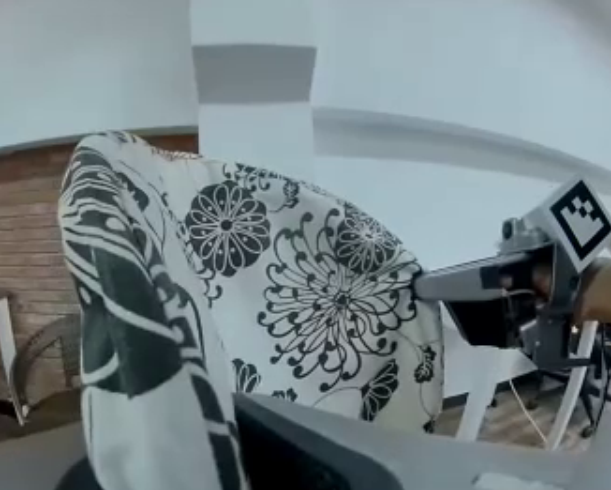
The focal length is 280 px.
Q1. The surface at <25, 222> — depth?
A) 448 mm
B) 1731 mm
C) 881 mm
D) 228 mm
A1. C

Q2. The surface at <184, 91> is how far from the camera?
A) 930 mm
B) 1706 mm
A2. A

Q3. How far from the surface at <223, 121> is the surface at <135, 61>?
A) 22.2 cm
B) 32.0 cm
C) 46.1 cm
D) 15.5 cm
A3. C

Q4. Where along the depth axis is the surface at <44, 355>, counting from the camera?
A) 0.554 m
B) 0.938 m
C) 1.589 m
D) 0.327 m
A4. B

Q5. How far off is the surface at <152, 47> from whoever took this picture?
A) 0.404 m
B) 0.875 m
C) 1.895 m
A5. B

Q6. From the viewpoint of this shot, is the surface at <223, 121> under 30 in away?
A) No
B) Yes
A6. A

